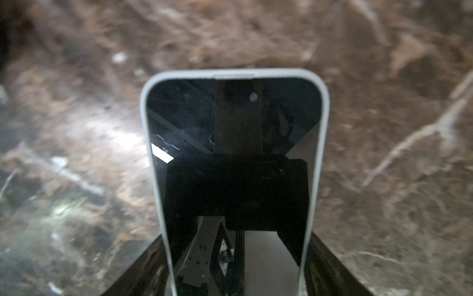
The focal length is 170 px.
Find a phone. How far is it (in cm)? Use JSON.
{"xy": [227, 121], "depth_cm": 7.7}
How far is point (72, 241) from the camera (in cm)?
9.5
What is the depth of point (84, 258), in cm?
9.9
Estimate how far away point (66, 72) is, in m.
0.071
